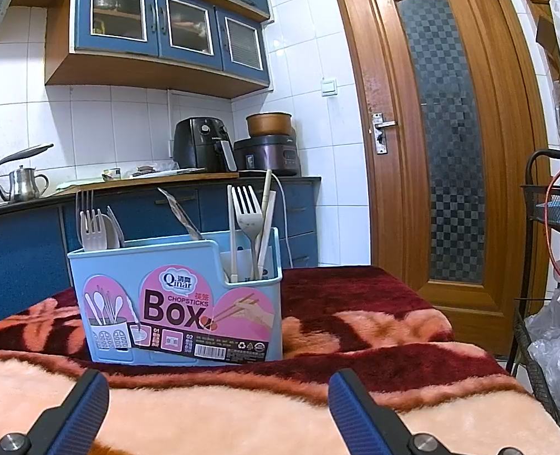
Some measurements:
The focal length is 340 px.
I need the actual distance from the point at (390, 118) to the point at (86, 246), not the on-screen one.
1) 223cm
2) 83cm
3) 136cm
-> 3
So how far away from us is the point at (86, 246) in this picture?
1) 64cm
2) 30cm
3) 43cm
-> 2
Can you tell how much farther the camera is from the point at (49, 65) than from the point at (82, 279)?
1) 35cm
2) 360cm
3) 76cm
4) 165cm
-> 3
